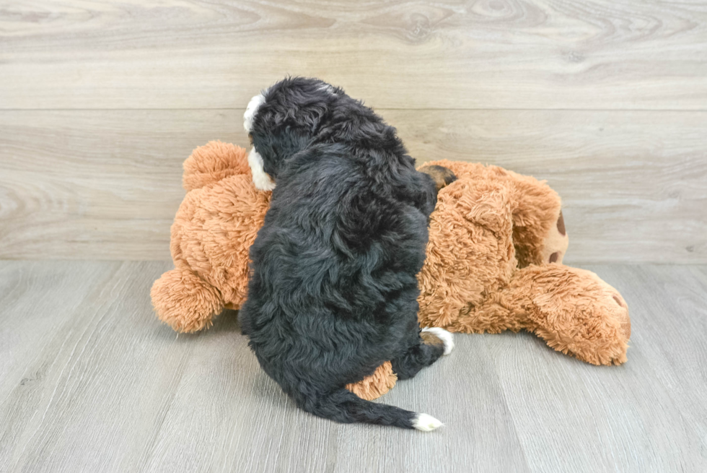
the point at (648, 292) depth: 85.7 cm
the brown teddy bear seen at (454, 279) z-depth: 73.9 cm
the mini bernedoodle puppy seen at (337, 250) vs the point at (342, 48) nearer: the mini bernedoodle puppy seen at (337, 250)
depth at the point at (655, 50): 79.8 cm
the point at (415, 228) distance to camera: 62.3 cm
